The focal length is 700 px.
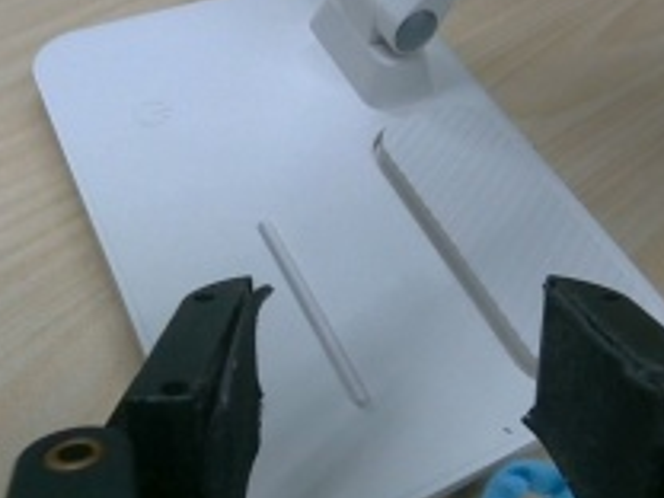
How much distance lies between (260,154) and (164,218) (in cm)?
3.3

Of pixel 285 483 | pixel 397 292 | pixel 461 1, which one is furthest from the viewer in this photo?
pixel 461 1

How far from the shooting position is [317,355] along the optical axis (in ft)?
0.524

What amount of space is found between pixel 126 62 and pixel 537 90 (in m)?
0.139

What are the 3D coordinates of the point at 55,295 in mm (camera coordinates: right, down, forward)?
(-70, 12, 176)

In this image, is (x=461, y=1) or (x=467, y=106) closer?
(x=467, y=106)

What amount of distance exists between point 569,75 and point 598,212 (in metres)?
0.065

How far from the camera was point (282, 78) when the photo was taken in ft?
0.702

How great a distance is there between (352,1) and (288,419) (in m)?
0.122

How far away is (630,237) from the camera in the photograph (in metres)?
0.210

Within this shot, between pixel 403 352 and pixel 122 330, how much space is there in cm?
7.0

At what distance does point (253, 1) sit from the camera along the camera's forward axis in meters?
0.233

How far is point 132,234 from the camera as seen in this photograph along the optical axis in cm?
17.5

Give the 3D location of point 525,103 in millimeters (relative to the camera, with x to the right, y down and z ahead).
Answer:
(67, -50, 241)

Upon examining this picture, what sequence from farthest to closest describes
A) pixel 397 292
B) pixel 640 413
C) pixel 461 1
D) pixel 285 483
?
pixel 461 1 > pixel 397 292 > pixel 285 483 > pixel 640 413

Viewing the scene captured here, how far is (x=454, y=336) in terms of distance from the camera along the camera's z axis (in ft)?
0.545

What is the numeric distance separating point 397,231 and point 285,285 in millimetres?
34

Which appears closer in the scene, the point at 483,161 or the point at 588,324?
the point at 588,324

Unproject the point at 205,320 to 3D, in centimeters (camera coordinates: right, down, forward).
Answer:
(-1.6, 0.9, 8.6)

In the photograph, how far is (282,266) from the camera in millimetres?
173

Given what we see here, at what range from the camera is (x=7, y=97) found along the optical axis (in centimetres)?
21.5

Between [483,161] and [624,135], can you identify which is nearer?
[483,161]

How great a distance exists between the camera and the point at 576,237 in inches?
7.13
